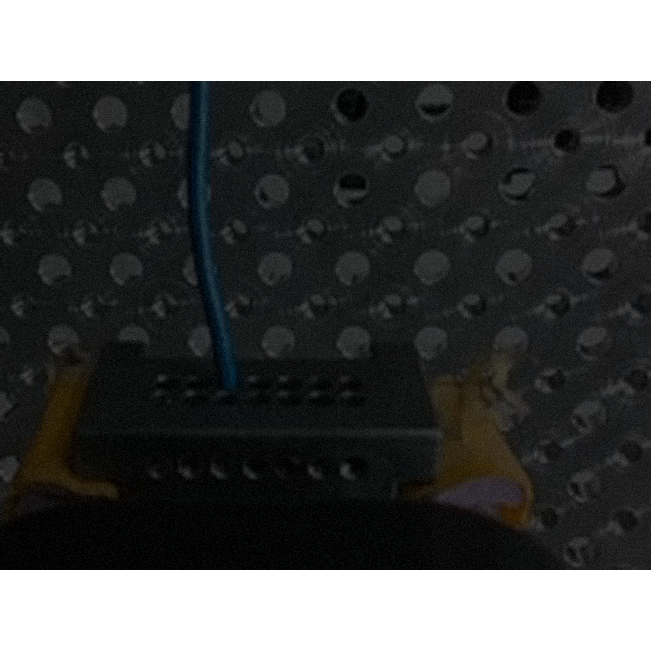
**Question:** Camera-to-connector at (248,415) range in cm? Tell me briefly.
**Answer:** Maybe 11.7 centimetres.

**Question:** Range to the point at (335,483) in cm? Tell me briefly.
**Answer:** I'd estimate 11.8 centimetres.

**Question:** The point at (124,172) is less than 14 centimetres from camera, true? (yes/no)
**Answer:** no

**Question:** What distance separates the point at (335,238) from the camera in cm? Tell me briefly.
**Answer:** About 24.9 centimetres.

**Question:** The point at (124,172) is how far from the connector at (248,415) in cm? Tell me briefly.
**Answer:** About 14.6 centimetres apart.

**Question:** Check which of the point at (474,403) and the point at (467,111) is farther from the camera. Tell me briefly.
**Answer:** The point at (467,111) is further.

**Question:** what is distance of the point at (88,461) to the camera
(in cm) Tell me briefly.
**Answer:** Roughly 11.5 centimetres from the viewpoint.

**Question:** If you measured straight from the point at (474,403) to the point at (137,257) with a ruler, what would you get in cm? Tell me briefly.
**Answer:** roughly 14.4 centimetres

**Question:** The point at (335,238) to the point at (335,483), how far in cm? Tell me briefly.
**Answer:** Best guess: 13.7 centimetres.

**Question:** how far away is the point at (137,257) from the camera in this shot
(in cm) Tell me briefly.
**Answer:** 25.5 centimetres or so.

